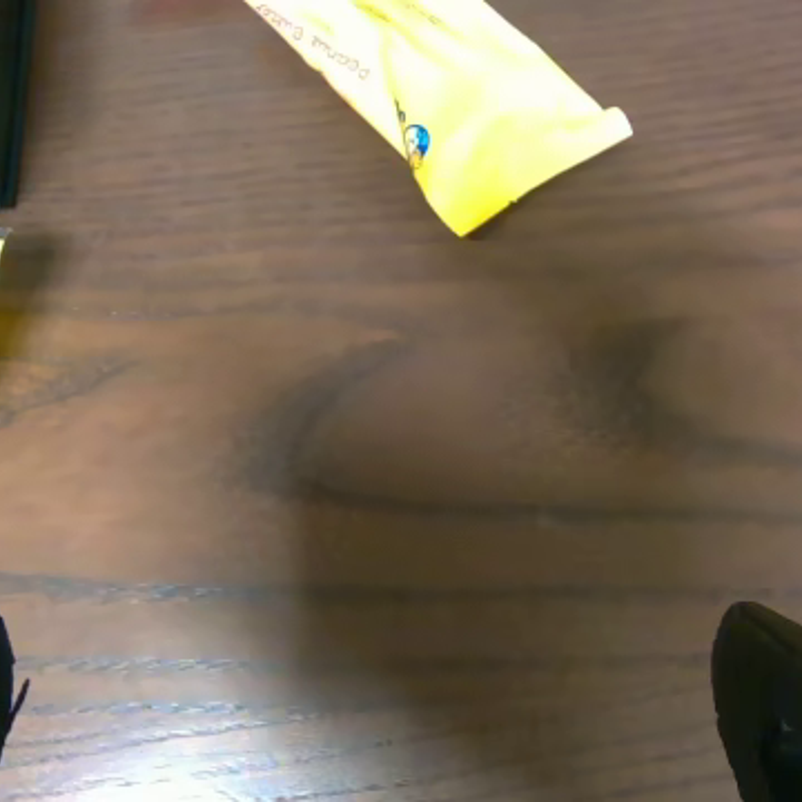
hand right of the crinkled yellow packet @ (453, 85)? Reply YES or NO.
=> NO
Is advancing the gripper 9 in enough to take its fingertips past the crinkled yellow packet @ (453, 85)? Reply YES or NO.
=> YES
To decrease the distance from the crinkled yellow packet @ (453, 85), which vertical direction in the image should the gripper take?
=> Up
